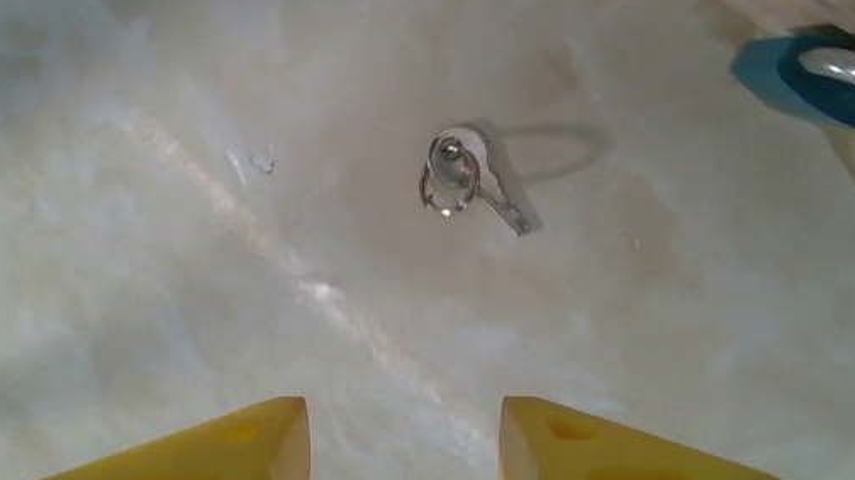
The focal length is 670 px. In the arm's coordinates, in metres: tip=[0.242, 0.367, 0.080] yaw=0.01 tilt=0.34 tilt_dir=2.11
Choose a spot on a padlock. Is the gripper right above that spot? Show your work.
Padlock: at (850, 85)
Where the gripper would land: (453, 281)
Gap right in the picture: about 0.064 m
Gap up in the picture: about 0.047 m
Picture right, in the arm's axes = (cos(yaw), sin(yaw)) = (cos(0.01), sin(0.01)) = (1.000, 0.010)
Picture up, in the arm's axes = (-sin(yaw), cos(yaw)) = (-0.010, 1.000)
Move = gap right * picture right + gap up * picture up = 0.064 * (1.000, 0.010) + 0.047 * (-0.010, 1.000) = (0.064, 0.048) m
Goal = tip + move = (0.242, 0.367) + (0.064, 0.048) = (0.306, 0.415) m
Distance to move = sqrt(0.064^2 + 0.048^2) = 0.080 m
Lined up (within 0.02 m)? 0.080 >= 0.02, so no
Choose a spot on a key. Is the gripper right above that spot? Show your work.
Key: at (467, 177)
Where the gripper would land: (453, 281)
Gap right in the picture: about 0.002 m
Gap up in the picture: about 0.025 m
Picture right, in the arm's axes = (cos(yaw), sin(yaw)) = (cos(0.01), sin(0.01)) = (1.000, 0.010)
Picture up, in the arm's axes = (-sin(yaw), cos(yaw)) = (-0.010, 1.000)
Move = gap right * picture right + gap up * picture up = 0.002 * (1.000, 0.010) + 0.025 * (-0.010, 1.000) = (0.002, 0.025) m
Goal = tip + move = (0.242, 0.367) + (0.002, 0.025) = (0.244, 0.392) m
Distance to move = sqrt(0.002^2 + 0.025^2) = 0.025 m
Lined up (within 0.02 m)? 0.025 >= 0.02, so no
